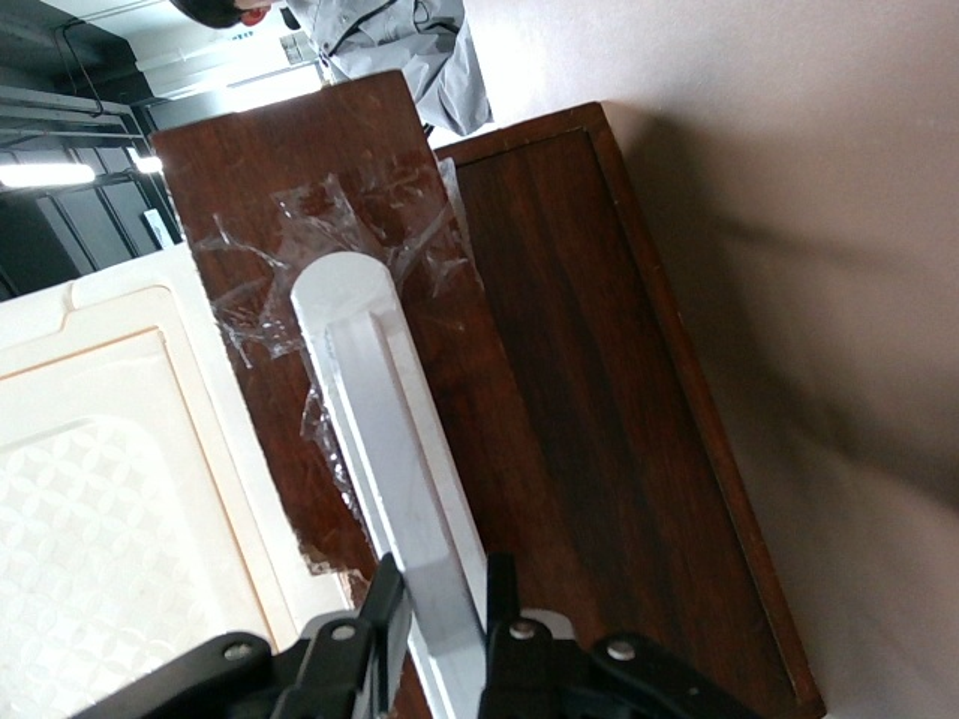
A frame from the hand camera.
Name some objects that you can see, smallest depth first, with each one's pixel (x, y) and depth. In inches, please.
1. clear plastic wrap: [424, 246], 7.2 in
2. white plastic panel: [143, 522], 11.1 in

